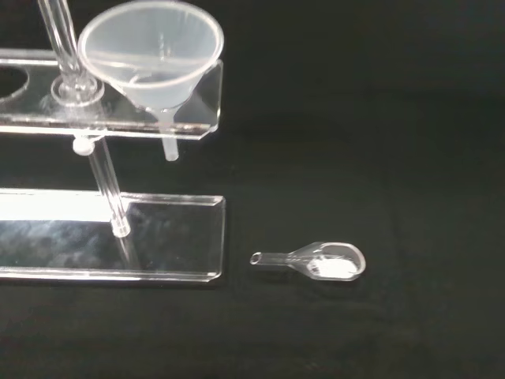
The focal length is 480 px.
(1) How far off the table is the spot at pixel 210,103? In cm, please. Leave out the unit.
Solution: 18.5
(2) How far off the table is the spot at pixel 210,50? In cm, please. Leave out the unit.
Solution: 21.9
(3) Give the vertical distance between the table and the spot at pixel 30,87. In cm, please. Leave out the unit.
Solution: 18.3
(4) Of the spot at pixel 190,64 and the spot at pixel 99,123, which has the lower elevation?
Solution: spot at pixel 99,123
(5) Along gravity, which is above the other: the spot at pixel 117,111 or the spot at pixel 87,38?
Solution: spot at pixel 87,38
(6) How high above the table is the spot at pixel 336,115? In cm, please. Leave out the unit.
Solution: 0.0
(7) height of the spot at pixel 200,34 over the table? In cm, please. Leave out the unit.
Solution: 22.0
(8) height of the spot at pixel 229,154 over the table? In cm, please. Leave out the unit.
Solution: 0.0
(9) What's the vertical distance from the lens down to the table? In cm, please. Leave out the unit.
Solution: 40.3
